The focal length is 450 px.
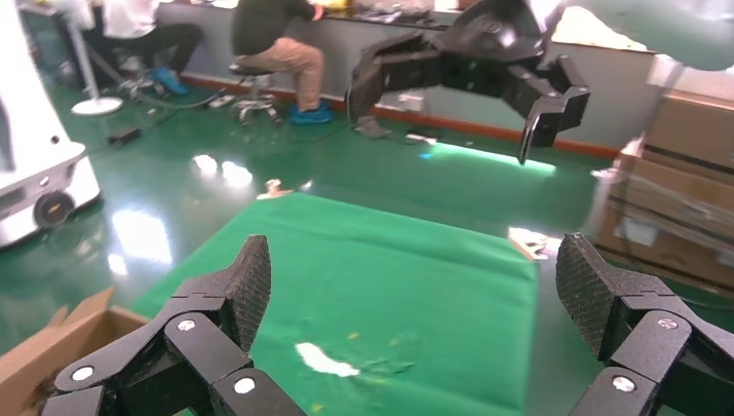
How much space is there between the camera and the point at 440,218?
7.626 feet

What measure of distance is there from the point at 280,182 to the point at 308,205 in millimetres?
1727

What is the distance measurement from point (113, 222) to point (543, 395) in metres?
2.056

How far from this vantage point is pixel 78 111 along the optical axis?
11.146 ft

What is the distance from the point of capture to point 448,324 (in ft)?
2.192

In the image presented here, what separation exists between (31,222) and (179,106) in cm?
180.2

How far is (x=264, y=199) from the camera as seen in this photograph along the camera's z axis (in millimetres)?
957

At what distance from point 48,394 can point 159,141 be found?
275.4 centimetres

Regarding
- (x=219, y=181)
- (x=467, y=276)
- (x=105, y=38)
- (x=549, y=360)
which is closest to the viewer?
(x=467, y=276)

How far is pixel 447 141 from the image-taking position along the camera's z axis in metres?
3.163

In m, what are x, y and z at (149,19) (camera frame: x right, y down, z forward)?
(-1.573, -1.368, 3.341)

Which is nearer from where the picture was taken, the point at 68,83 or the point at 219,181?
the point at 219,181

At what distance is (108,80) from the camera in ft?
12.001

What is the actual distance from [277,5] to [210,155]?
106.4 cm

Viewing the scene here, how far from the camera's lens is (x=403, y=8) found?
3.086 m

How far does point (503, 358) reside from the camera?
614 millimetres

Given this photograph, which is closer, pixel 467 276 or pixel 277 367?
pixel 277 367

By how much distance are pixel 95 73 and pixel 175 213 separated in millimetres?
2039

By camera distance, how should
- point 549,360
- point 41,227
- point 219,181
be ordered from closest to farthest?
point 549,360
point 41,227
point 219,181

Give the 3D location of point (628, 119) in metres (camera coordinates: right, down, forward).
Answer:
(1.568, -0.529, 2.610)

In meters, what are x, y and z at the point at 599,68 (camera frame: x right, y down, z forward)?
(1.358, -0.817, 2.568)

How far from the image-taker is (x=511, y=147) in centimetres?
311.4

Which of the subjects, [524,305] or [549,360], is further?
[549,360]
